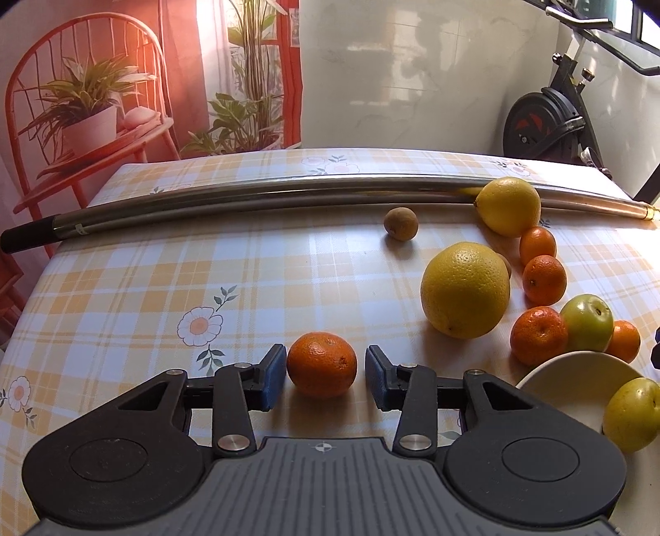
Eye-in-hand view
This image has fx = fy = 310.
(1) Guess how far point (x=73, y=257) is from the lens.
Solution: 23.1 centimetres.
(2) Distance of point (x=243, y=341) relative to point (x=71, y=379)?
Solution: 13.1 centimetres.
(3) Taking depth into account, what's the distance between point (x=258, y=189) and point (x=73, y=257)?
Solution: 20.2 centimetres.
